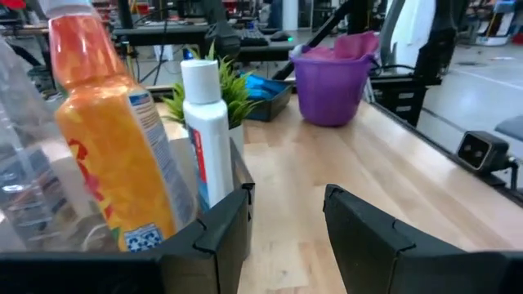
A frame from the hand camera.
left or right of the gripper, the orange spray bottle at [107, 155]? left
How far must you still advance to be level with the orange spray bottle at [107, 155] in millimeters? 81
